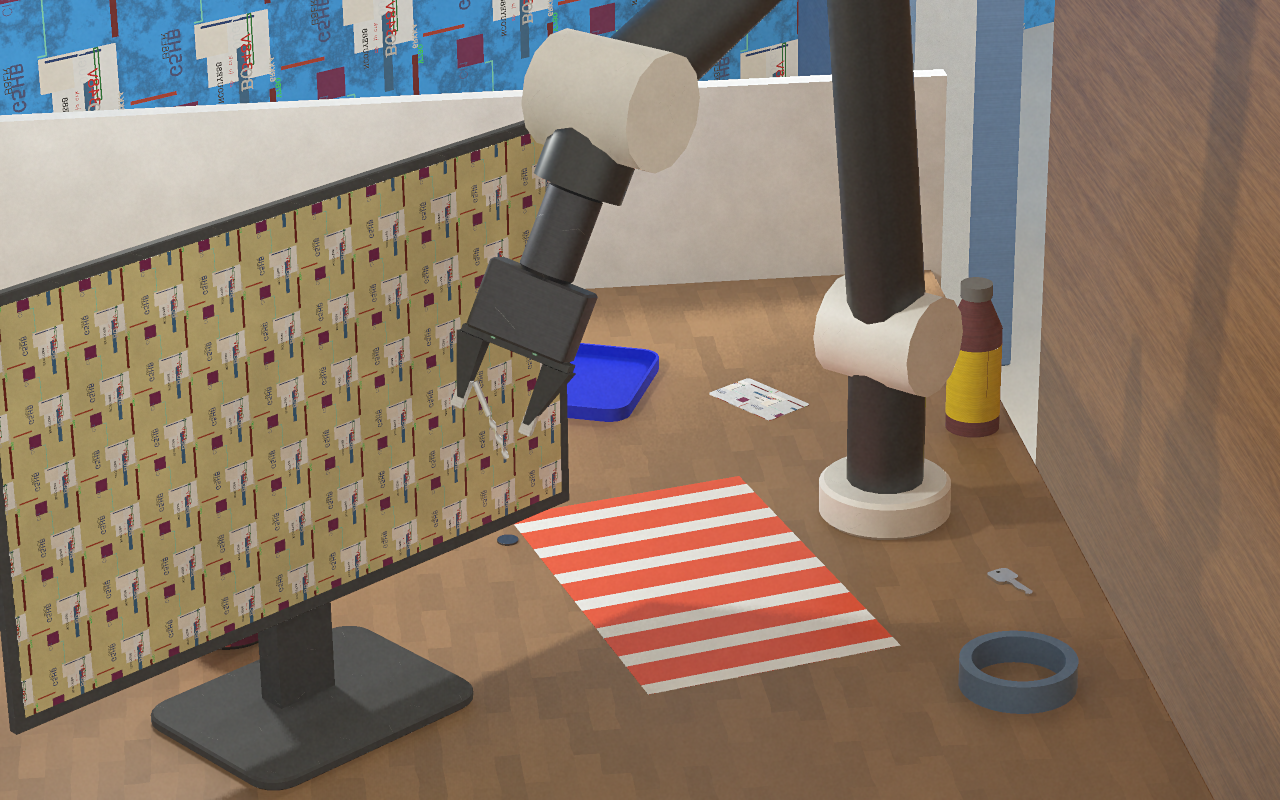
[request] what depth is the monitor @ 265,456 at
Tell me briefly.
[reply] The camera is 2.61 metres from the monitor @ 265,456.
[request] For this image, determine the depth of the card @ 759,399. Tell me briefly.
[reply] Maybe 3.28 metres.
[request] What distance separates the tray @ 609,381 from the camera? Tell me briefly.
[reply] It's about 3.31 metres away.
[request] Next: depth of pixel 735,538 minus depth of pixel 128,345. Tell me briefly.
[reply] The gap is 0.52 metres.
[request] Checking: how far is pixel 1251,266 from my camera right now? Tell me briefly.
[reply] It's about 2.85 metres away.
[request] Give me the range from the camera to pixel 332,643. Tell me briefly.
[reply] Close to 2.73 metres.
